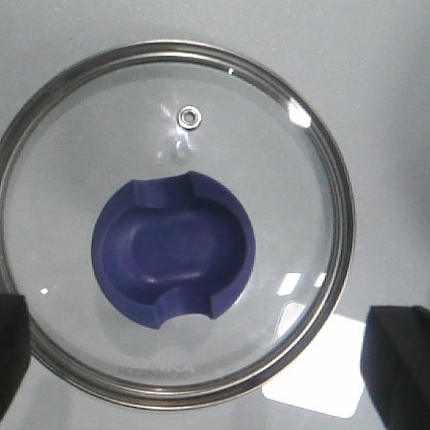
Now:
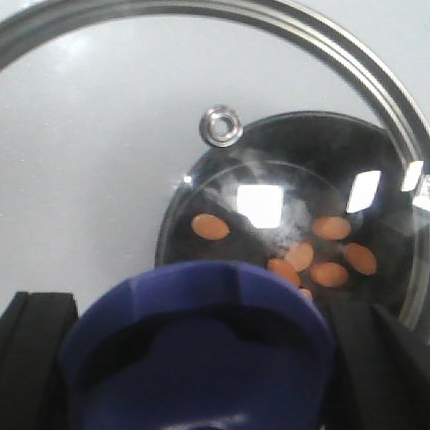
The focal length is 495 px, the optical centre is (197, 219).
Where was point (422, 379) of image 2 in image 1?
on the gripper
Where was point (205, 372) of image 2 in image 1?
moved
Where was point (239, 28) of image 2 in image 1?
out of view
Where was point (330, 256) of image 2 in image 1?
out of view
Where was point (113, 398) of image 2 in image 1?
moved
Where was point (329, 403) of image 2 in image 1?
on the gripper
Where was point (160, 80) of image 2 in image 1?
out of view
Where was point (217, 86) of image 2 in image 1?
out of view
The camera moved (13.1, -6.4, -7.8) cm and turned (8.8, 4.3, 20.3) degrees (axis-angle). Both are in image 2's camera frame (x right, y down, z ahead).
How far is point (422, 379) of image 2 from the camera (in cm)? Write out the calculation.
Match in image 1: it moves with the camera, so can't triangulate
Depth by eye ≈ 8.0 cm
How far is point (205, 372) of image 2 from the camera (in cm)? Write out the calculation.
Match in image 1: it moved, so can't triangulate
Depth by eye ≈ 9.7 cm
